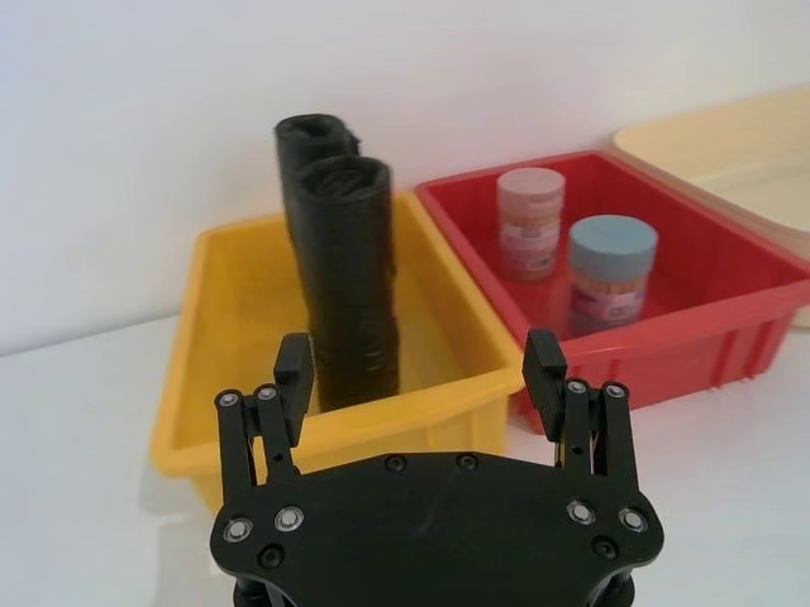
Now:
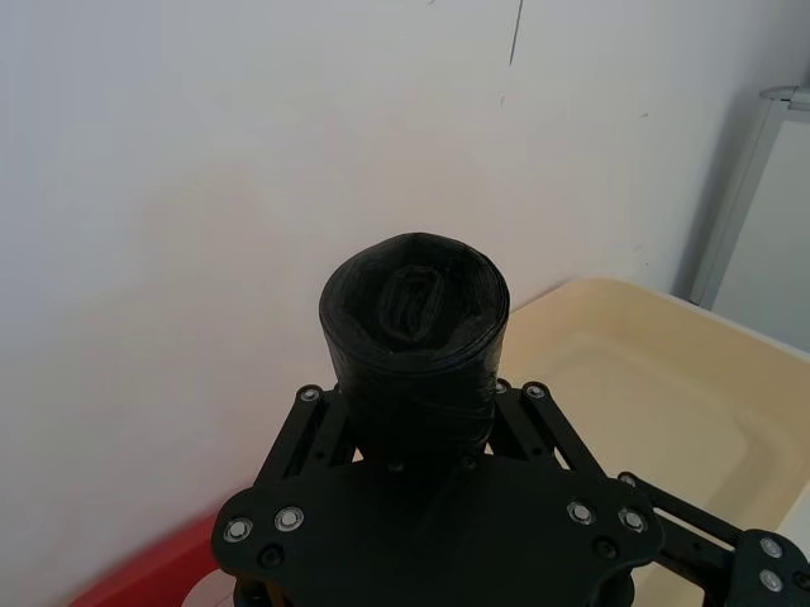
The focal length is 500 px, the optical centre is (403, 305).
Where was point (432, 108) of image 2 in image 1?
out of view
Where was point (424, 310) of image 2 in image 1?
moved
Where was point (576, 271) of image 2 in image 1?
out of view
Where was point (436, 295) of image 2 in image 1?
moved
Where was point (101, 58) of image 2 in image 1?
out of view
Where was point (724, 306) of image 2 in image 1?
out of view
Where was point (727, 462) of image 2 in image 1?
out of view
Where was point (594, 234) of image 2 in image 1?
out of view
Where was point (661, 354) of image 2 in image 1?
out of view
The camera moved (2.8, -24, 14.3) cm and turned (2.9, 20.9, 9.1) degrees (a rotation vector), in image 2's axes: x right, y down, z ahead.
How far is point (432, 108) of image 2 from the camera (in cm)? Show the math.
Match in image 1: out of view, so can't triangulate
Estimated depth ~ 31.1 cm
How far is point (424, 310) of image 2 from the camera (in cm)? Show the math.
Match in image 1: it moved, so can't triangulate
Estimated depth ~ 11.8 cm
